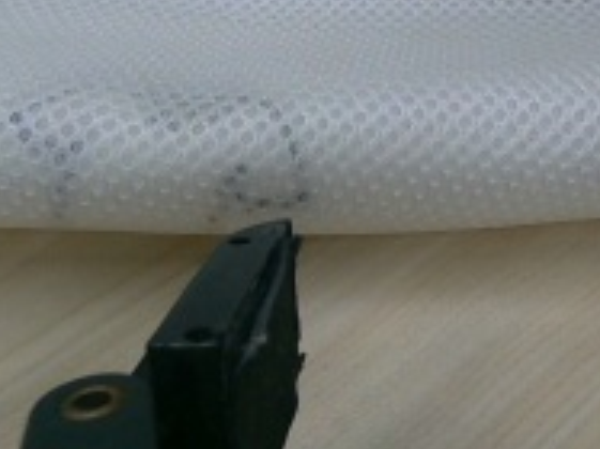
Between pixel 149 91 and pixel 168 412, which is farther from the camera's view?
pixel 149 91

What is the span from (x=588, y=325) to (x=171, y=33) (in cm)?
13.1

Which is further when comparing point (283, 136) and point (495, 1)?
point (495, 1)

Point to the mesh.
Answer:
(258, 43)

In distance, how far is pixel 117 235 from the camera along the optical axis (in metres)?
0.180

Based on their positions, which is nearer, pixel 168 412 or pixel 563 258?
pixel 168 412

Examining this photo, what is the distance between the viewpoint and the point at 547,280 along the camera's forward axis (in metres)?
0.162

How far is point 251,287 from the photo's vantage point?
0.084m

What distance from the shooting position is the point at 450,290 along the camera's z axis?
0.535 feet

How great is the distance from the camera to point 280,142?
5.98 inches

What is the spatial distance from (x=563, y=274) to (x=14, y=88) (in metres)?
0.131

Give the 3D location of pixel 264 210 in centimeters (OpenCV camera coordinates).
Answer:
(-0.7, -0.3, 15.7)

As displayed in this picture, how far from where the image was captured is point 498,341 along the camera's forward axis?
155 millimetres

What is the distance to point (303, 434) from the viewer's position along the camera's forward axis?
147mm

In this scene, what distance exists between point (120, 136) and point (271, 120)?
31mm

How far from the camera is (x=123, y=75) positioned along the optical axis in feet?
0.555

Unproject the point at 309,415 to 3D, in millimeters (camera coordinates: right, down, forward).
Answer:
(2, 41, 149)

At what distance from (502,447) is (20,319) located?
0.111 metres
